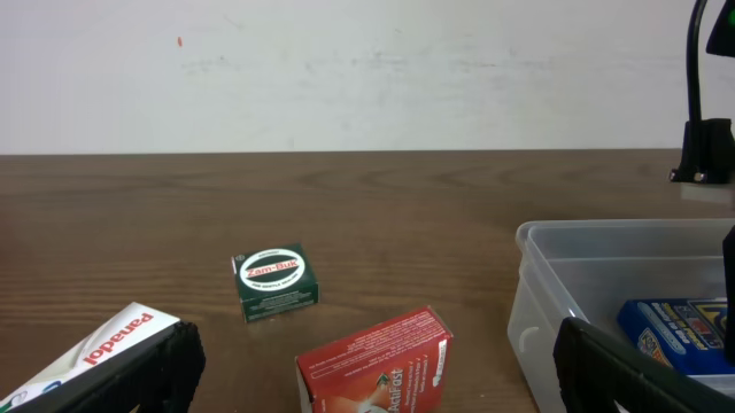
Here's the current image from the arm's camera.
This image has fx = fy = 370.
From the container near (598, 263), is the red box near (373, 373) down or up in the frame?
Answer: down
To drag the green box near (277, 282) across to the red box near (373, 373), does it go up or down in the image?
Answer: down
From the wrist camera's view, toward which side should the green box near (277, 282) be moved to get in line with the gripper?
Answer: right
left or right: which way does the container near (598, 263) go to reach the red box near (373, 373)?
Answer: left
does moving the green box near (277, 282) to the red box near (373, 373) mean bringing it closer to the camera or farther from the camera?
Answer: closer
